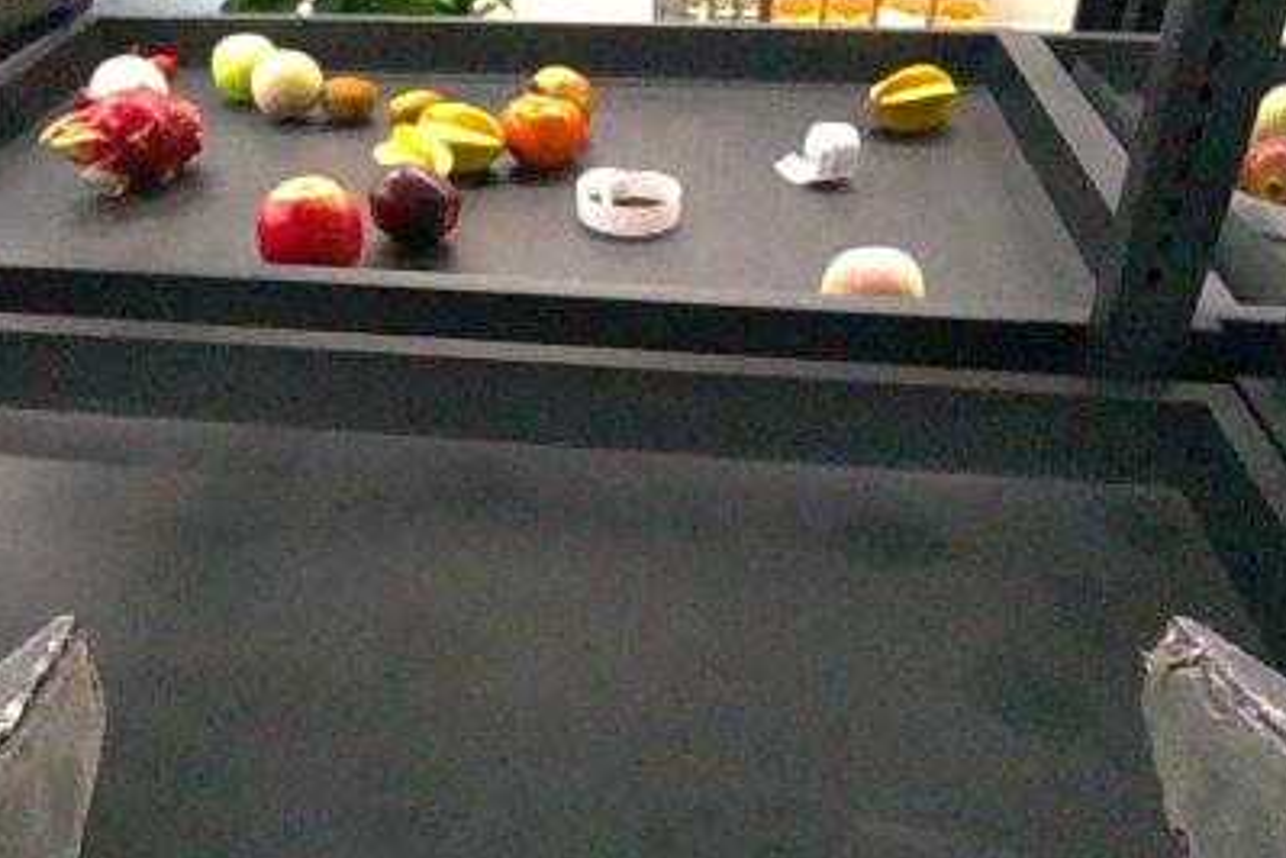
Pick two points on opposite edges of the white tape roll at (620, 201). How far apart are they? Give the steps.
Physical size ≈ 9.3 cm
Edge pixels: (578, 203), (678, 203)
Size in the image = 678 - 578 = 100 px
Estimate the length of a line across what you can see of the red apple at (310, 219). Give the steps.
Physical size ≈ 8.7 cm
Edge pixels: (259, 217), (362, 222)
Size in the image = √((362 - 259)² + (222 - 217)²) = 103 px
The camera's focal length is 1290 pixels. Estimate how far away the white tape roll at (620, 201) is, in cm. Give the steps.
Depth = focal length × physical size / size in the image = 1290 × 9.3 / 100 = 120.0 cm
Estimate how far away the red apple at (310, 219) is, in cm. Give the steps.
Depth = focal length × physical size / size in the image = 1290 × 8.7 / 103 = 109.0 cm
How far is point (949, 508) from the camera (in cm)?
82.4
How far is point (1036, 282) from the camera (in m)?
1.088
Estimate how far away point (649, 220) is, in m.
1.184
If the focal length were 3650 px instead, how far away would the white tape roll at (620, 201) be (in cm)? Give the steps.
Depth = focal length × physical size / size in the image = 3650 × 9.3 / 100 = 339.4 cm
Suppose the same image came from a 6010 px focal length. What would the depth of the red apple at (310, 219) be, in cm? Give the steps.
Depth = focal length × physical size / size in the image = 6010 × 8.7 / 103 = 507.6 cm
